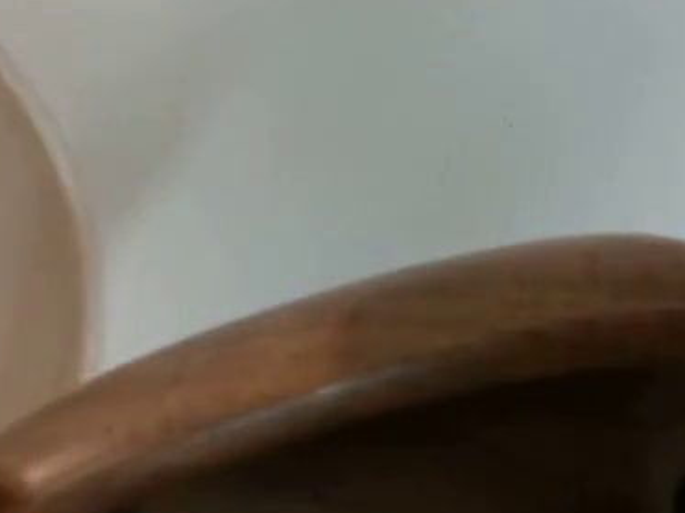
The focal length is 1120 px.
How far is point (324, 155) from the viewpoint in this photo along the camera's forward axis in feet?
1.27

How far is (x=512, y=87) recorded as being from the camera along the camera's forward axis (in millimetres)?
400

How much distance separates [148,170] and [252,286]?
52 mm

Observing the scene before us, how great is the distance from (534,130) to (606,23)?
49 mm

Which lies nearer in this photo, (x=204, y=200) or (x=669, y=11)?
(x=204, y=200)

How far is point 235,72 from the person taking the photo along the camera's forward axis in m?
0.39

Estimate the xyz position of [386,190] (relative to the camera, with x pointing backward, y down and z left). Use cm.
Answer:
(-39.1, -2.3, -1.5)

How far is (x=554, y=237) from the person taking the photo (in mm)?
399

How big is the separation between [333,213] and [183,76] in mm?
69

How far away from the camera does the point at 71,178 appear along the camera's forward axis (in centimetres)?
36.8

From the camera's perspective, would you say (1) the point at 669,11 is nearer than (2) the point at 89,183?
No

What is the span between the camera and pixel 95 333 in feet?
1.19

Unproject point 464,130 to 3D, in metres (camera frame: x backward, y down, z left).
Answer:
(-0.397, -0.045, -0.043)

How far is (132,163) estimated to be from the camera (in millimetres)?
378

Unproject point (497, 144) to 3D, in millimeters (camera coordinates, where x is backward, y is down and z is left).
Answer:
(-398, -40, -55)

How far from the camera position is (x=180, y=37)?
0.38 metres

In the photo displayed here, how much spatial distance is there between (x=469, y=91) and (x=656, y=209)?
0.264ft

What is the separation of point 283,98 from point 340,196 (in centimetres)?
3.9

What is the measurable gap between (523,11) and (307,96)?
8.5 centimetres

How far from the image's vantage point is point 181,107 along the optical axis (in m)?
0.38
